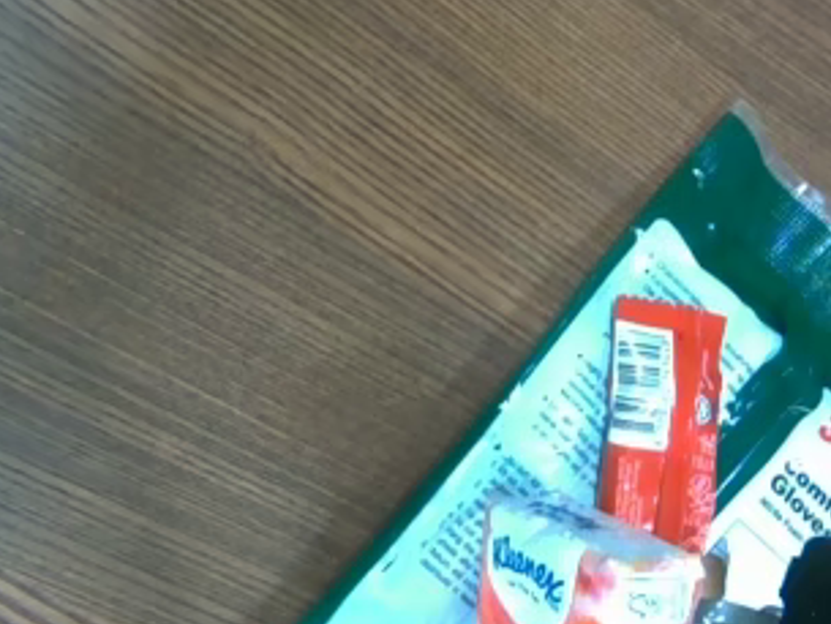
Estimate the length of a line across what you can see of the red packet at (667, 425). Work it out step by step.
Real size: about 3.0 cm
Endpoints: (607, 420), (718, 430)
Size in pixels = sqrt((718 - 607)^2 + (430 - 420)^2) = 111 px
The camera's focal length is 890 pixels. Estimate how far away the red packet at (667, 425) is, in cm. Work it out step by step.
Depth = focal length * real size / size in pixels = 890 * 3.0 / 111 = 24.1 cm
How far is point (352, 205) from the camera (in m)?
0.24
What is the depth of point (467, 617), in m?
0.23
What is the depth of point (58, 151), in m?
0.22
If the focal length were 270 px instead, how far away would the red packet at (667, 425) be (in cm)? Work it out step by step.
Depth = focal length * real size / size in pixels = 270 * 3.0 / 111 = 7.3 cm
